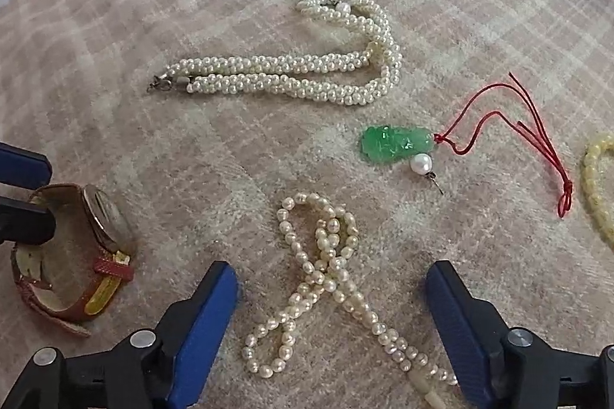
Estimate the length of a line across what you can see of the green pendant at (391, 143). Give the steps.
True size ≈ 3.1 cm
Edge pixels: (360, 146), (433, 140)
Apparent size = √((433 − 360)² + (146 − 140)²) = 73 px
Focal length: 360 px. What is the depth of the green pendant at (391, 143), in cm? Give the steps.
Distance from the camera = focal length × true size ÷ apparent size = 360 × 3.1 ÷ 73 = 15.3 cm
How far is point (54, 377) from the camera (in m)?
0.051
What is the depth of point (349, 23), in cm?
18.0
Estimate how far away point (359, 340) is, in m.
0.106
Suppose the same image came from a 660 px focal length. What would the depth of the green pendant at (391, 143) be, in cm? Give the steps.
Distance from the camera = focal length × true size ÷ apparent size = 660 × 3.1 ÷ 73 = 28.0 cm
